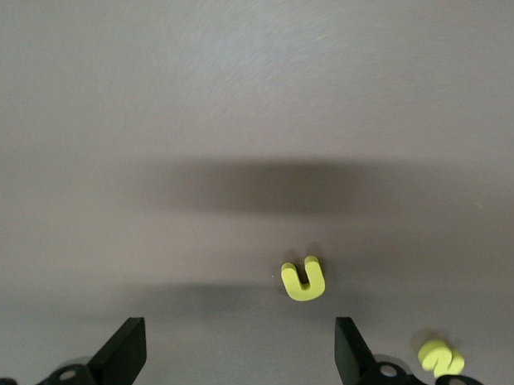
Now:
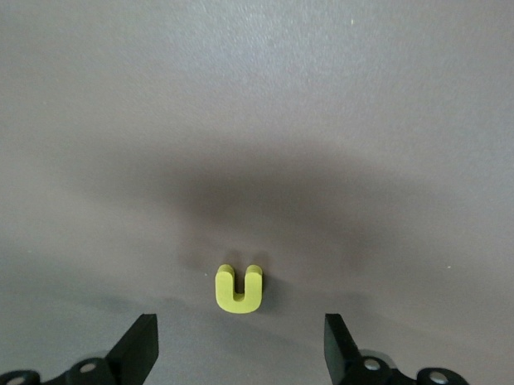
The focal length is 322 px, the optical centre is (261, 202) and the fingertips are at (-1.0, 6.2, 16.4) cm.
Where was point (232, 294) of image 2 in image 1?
[299, 285]
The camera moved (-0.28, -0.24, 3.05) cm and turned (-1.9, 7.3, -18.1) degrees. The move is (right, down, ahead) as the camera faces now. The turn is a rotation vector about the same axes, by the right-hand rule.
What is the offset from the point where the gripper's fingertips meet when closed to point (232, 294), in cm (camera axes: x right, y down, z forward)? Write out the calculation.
Same point in image 1: (299, 285)
Lens distortion: small
With the camera's turn undone = (299, 285) rotated by (1.9, -7.3, 18.1) degrees = (233, 275)
Shift in y = 275 − 294 = -19 px
Pixels from centre = 275 − 202 = 73 px
Depth = (focal length × move down − pixels from centre × move ahead) / shift = (322 × (-0.24) − 73 × 3.05) / (-19) = (-77.28 − 222.65) / (-19) = -299.93 / (-19) = 15.8 cm
Right of the camera = (x − centre x) × depth / focal length = (232 − 261) × 15.8 / 322 = -1.4 cm
Down from the camera = (y − centre y) × depth / focal length = (294 − 202) × 15.8 / 322 = 4.5 cm
From the fingertips = (right, down, depth) − fingertips = (-1.4, 4.5, 15.8) − (-1.0, 6.2, 16.4) = (-0.4, -1.7, -0.6) cm
Would the fingertips close on that exact spot? maybe
